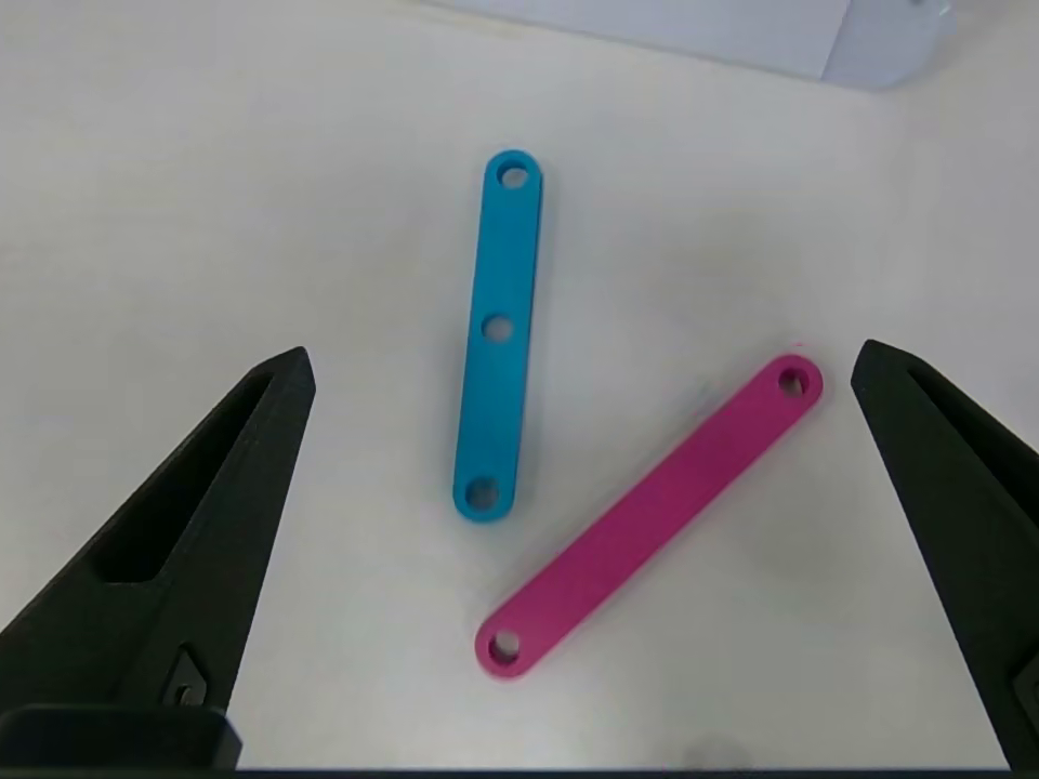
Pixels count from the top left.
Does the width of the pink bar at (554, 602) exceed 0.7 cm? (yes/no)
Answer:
yes
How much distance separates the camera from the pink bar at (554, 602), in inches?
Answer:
about 8 in
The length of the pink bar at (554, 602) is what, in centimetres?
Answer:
about 13 cm
